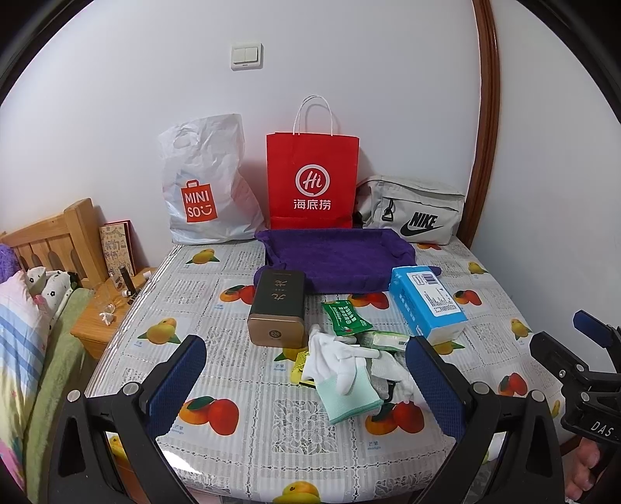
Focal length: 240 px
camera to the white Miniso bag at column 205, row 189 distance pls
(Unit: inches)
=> 19.1 inches
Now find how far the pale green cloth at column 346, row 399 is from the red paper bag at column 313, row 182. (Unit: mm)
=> 496 millimeters
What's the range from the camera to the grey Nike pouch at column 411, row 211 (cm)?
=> 60.7 centimeters
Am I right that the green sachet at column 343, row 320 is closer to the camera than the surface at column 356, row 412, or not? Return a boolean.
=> false
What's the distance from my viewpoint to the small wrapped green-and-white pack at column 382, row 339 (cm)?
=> 29.9 centimeters
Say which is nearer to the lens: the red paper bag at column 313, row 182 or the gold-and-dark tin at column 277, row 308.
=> the gold-and-dark tin
